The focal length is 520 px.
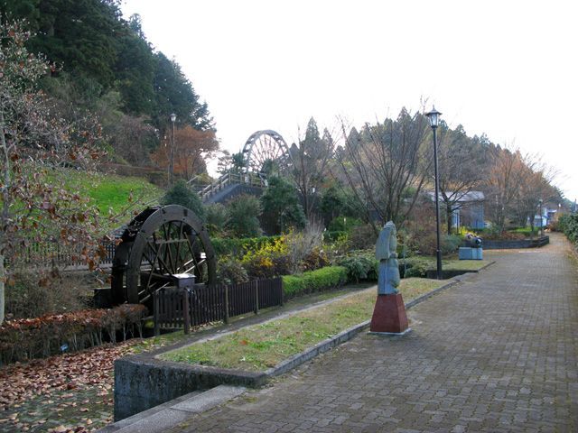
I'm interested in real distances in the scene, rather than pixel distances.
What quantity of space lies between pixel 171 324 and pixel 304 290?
7.04 meters

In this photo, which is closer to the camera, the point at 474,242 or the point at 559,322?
the point at 559,322

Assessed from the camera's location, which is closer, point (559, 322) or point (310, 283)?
point (559, 322)

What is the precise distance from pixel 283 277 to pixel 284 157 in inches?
1392

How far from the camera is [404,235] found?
86.9 feet

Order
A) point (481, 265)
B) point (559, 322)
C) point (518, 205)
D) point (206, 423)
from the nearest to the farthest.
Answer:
1. point (206, 423)
2. point (559, 322)
3. point (481, 265)
4. point (518, 205)

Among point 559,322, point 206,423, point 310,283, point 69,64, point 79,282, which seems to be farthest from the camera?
point 69,64

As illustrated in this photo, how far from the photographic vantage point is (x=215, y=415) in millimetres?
4984

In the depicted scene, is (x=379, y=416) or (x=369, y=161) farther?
(x=369, y=161)

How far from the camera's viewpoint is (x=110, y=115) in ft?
118

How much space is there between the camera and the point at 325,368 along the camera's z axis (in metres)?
6.78

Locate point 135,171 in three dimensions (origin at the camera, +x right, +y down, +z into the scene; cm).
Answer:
(-1231, -360, 4197)

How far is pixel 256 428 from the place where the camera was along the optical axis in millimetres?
4590

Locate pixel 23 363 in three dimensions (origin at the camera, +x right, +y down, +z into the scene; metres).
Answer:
(-5.03, 2.78, 9.88)

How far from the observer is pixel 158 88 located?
2231 inches

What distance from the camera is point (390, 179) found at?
1789cm

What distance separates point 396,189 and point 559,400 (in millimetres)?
13541

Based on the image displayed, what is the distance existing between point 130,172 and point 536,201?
113ft

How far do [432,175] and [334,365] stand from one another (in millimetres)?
23668

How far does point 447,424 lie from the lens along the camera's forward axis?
182 inches

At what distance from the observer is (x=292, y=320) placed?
988cm

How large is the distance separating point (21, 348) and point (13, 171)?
3.61 metres

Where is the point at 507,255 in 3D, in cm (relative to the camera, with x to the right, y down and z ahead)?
(1297, 234, 3102)
